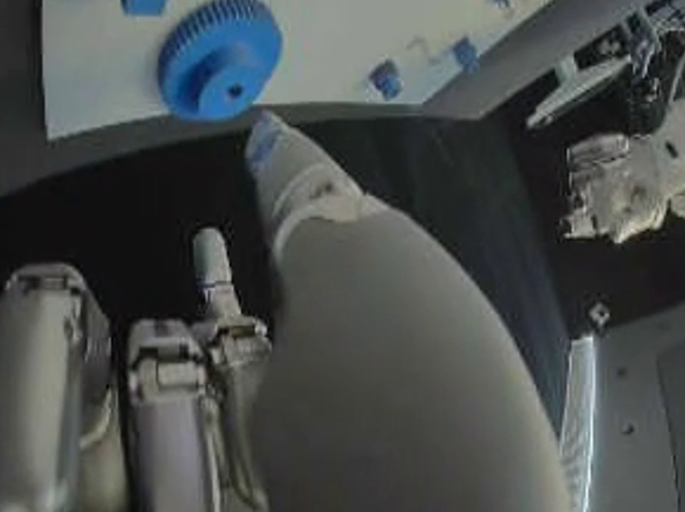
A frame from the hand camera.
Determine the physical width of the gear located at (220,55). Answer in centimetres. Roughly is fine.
Around 6 centimeters across.
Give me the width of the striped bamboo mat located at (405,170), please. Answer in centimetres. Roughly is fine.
This image doesn't seem to have a striped bamboo mat in it.
